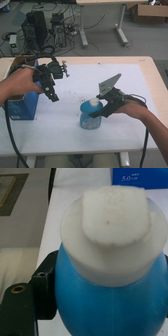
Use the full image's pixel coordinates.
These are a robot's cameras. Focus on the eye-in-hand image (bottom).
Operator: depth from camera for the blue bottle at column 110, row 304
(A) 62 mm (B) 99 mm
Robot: (A) 62 mm
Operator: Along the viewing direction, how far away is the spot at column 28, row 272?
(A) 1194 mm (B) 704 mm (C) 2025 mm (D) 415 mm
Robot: (D) 415 mm
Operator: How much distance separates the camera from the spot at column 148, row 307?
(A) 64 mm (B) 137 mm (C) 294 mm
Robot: (A) 64 mm
